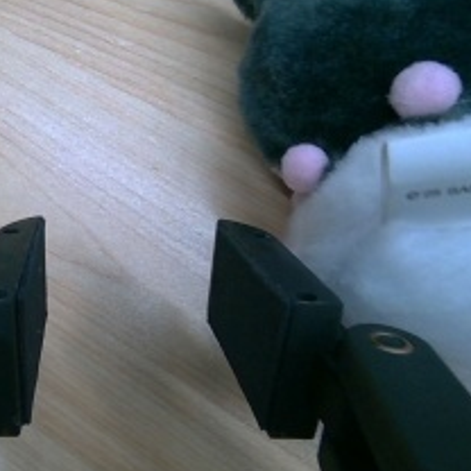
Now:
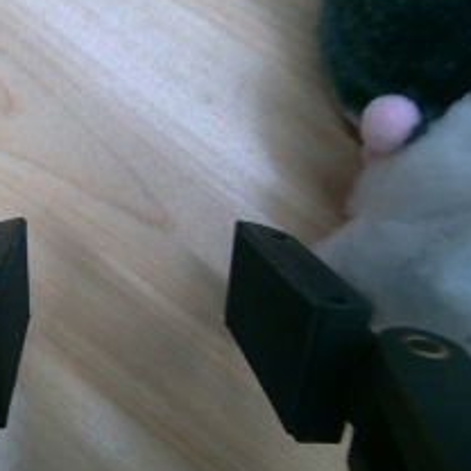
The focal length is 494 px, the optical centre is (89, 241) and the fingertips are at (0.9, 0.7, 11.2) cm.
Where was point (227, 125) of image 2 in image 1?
[173, 189]
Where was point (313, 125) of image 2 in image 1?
[250, 185]
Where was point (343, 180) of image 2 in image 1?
[277, 228]
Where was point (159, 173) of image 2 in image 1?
[115, 232]
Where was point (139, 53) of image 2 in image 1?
[92, 132]
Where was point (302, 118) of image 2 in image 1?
[239, 181]
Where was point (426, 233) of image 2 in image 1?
[343, 247]
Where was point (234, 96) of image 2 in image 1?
[178, 164]
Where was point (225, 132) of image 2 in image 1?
[172, 195]
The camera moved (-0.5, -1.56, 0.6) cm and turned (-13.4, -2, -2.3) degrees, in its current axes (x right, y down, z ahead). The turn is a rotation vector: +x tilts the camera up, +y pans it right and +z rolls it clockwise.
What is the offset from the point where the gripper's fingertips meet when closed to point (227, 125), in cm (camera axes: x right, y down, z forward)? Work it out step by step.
Same point in image 1: (173, 189)
Lens distortion: small
Corrected for the turn = (173, 189) rotated by (13.4, 2, 2.3) degrees = (201, 70)
Disparity in y = 70 - 125 = -55 px
Pixels from centre = 70 - 241 = -171 px
Depth = (focal length * move down - pixels from centre * move ahead) / disparity = (494 * (-1.56) - (-171) * 0.6) / (-55) = (-770.64 - (-102.6)) / (-55) = -668.04 / (-55) = 12.1 cm
Right of the camera = (x - centre x) * depth / focal length = (227 - 89) * 12.1 / 494 = 3.4 cm
Down from the camera = (y - centre y) * depth / focal length = (125 - 241) * 12.1 / 494 = -2.8 cm
Offset = (right, down, depth) - fingertips = (3.4, -2.8, 12.1) - (0.9, 0.7, 11.2) = (2.5, -3.5, 0.9) cm
If I closed now, would that point be between the fingertips? no
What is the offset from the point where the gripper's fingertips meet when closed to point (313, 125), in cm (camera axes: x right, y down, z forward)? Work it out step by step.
Same point in image 1: (250, 185)
Lens distortion: small
Corrected for the turn = (250, 185) rotated by (13.4, 2, 2.3) degrees = (284, 69)
Disparity in y = 69 - 125 = -56 px
Pixels from centre = 69 - 241 = -172 px
Depth = (focal length * move down - pixels from centre * move ahead) / disparity = (494 * (-1.56) - (-172) * 0.6) / (-56) = (-770.64 - (-103.2)) / (-56) = -667.44 / (-56) = 11.9 cm
Right of the camera = (x - centre x) * depth / focal length = (313 - 89) * 11.9 / 494 = 5.4 cm
Down from the camera = (y - centre y) * depth / focal length = (125 - 241) * 11.9 / 494 = -2.8 cm
Offset = (right, down, depth) - fingertips = (5.4, -2.8, 11.9) - (0.9, 0.7, 11.2) = (4.5, -3.5, 0.7) cm
If I closed now, would that point be between the fingertips? no
